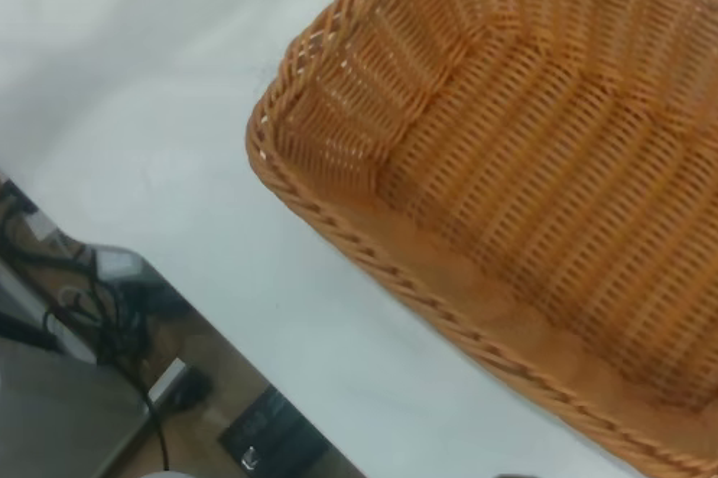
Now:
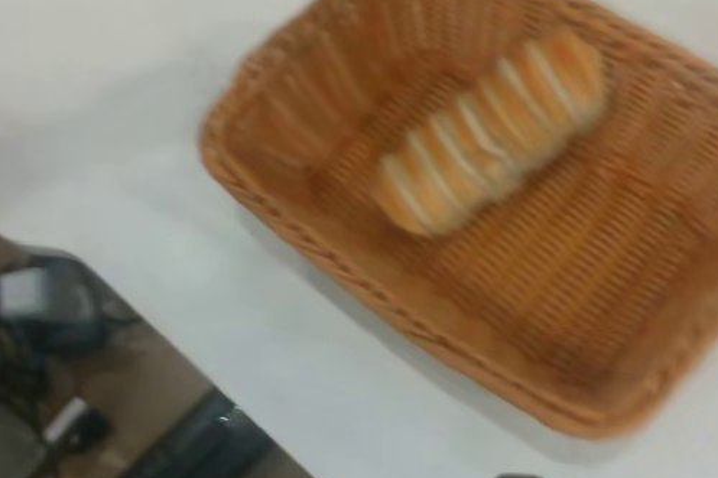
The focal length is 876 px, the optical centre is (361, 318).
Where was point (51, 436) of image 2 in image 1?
[154, 397]
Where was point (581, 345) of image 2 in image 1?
[681, 357]
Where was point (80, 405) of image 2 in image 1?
[180, 366]
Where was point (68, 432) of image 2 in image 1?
[171, 392]
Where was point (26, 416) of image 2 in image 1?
[130, 376]
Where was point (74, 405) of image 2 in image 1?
[175, 366]
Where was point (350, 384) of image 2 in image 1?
[421, 398]
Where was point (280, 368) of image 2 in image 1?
[347, 380]
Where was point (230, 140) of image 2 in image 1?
[280, 140]
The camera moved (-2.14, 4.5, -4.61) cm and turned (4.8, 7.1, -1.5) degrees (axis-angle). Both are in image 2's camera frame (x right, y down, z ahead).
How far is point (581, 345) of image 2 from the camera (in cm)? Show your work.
Same point in image 1: (681, 357)
Lens distortion: small
Without the rotation = (681, 357) rotated by (-4.8, -7.1, 1.5) degrees = (563, 435)
Shift in y = 435 - 345 = 90 px
Pixels from centre = 435 - 318 = 117 px
Depth = (focal length * move down - pixels from centre * move ahead) / shift = (876 * 4.5 - 117 * (-4.61)) / 90 = (3942 - (-539.37)) / 90 = 4481.37 / 90 = 49.8 cm
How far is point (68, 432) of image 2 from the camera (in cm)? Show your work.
Same point in image 1: (171, 392)
Lens distortion: small
Without the rotation = (171, 392) rotated by (-4.8, -7.1, 1.5) degrees = (48, 464)
Shift in y = 464 - 432 = 32 px
Pixels from centre = 464 - 318 = 146 px
Depth = (focal length * move down - pixels from centre * move ahead) / shift = (876 * 4.5 - 146 * (-4.61)) / 32 = (3942 - (-673.06)) / 32 = 4615.06 / 32 = 144.2 cm
